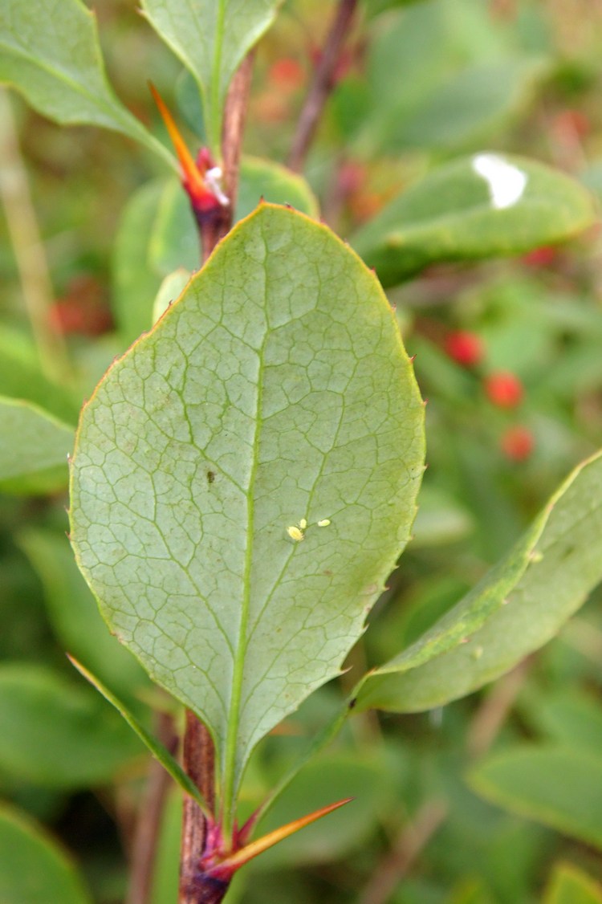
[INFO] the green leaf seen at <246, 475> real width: 2.5cm
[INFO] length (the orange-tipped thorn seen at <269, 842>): 1.2cm
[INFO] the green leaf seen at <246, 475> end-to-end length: 4.3cm
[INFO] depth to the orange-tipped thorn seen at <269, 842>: 9.8cm
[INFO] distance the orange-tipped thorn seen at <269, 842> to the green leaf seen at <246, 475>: 2.8cm
